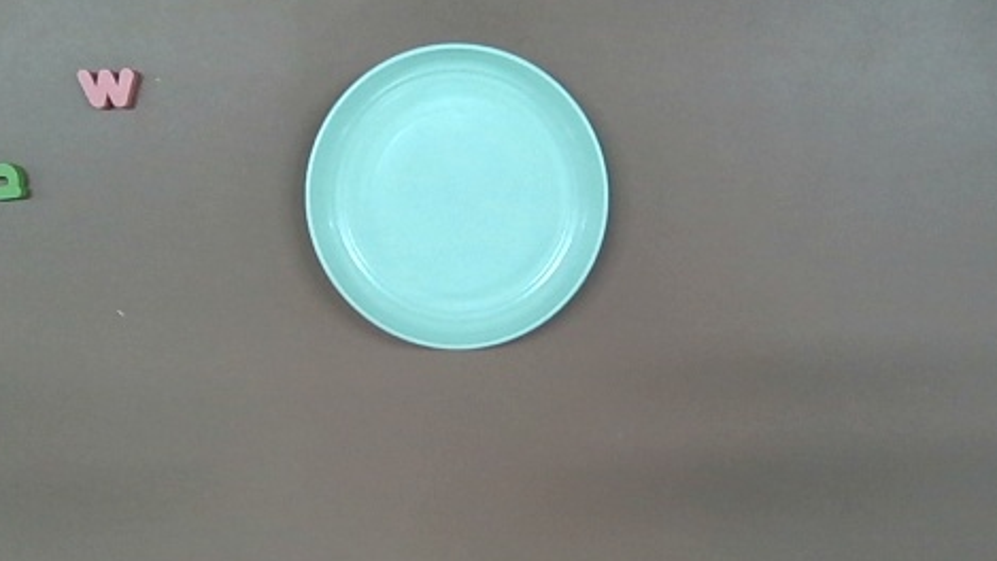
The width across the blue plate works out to 20 centimeters.
